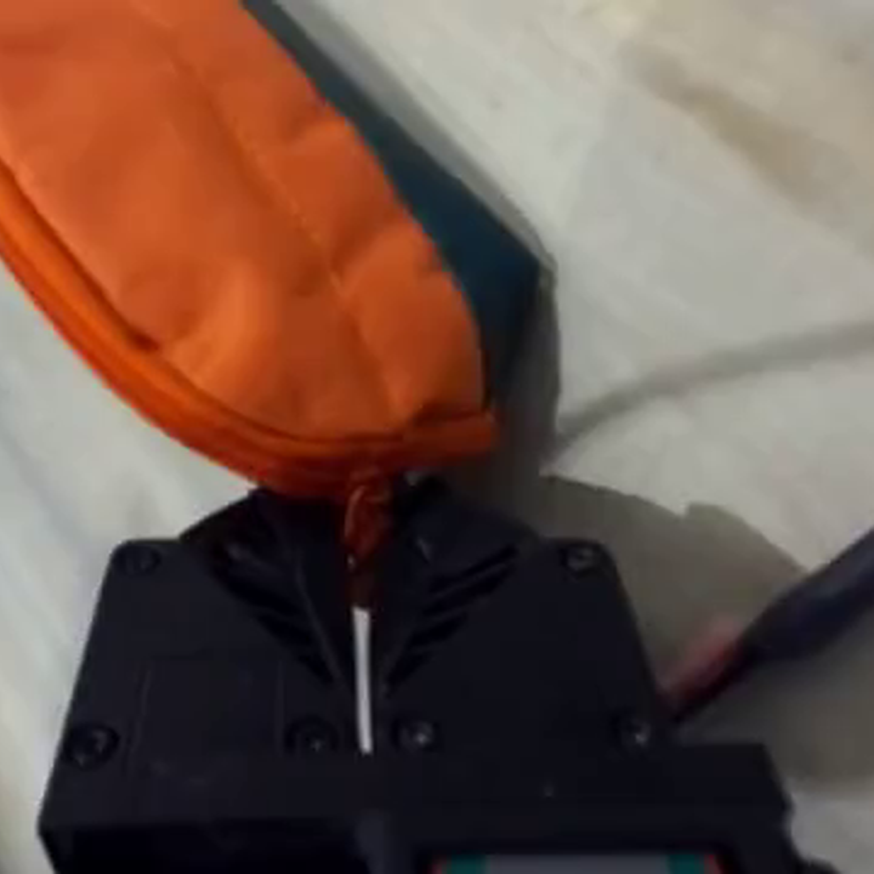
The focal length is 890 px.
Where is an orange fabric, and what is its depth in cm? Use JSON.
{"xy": [176, 190], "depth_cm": 16.8}
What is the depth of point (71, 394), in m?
0.324
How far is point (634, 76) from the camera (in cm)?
18.9
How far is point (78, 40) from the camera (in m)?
0.180
